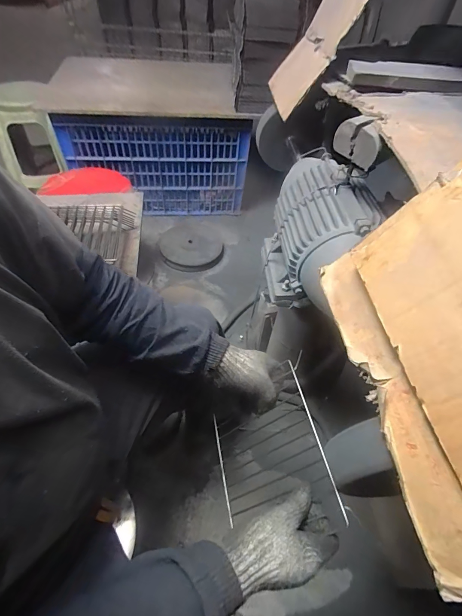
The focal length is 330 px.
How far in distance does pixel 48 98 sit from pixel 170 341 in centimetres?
136.5

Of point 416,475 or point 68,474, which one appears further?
point 68,474

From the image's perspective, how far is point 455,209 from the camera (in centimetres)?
32.4

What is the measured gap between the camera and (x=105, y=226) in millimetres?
808

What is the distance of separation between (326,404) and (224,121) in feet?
3.846

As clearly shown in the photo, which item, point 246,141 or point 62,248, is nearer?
point 62,248

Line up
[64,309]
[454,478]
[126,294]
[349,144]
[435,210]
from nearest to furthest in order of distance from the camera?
[454,478]
[435,210]
[64,309]
[126,294]
[349,144]

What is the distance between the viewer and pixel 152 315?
19.37 inches

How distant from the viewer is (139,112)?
52.39 inches

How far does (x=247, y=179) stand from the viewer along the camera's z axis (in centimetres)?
165.3

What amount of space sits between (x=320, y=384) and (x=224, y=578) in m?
0.802

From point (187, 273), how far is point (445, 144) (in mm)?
1107

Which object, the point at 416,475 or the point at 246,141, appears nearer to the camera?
the point at 416,475

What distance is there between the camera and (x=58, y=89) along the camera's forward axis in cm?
137.0

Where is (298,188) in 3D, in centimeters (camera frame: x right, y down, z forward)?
(13.8, -24.6, 67.6)

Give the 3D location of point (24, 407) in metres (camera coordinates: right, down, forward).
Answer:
(-0.183, 0.088, 0.290)

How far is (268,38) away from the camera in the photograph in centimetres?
118.6

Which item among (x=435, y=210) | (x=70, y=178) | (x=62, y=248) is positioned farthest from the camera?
(x=70, y=178)

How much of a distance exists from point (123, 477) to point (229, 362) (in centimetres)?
62.8

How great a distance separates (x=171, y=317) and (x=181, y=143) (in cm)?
119.0

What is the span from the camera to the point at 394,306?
0.350 metres

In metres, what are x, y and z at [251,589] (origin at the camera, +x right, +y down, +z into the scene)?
(0.022, 0.304, 0.355)

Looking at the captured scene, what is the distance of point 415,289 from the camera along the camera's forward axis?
0.336 meters
